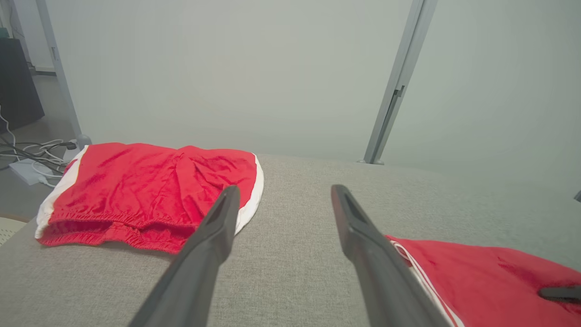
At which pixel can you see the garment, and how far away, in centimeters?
(498, 288), 21.7 centimeters

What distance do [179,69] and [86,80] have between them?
0.904 ft

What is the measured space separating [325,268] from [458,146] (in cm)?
82.1

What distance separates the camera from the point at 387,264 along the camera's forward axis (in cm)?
6.4

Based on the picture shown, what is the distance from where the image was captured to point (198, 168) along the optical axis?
1.168 ft

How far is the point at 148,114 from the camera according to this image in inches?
27.86

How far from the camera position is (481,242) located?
11.99 inches

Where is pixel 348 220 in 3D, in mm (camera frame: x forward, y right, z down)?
(82, 21, 20)

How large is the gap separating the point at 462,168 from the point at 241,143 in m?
0.82

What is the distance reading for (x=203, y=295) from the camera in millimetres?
63

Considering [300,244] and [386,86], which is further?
[386,86]

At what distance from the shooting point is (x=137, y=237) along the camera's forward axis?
23.5 centimetres

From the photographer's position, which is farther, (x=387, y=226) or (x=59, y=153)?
(x=59, y=153)

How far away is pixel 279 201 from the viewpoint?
1.089 ft

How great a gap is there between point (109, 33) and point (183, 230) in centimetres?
66.0

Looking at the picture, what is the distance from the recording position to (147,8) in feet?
1.92

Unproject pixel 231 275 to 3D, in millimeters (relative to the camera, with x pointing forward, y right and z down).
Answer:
(223, -59, 112)

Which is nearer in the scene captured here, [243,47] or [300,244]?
[300,244]
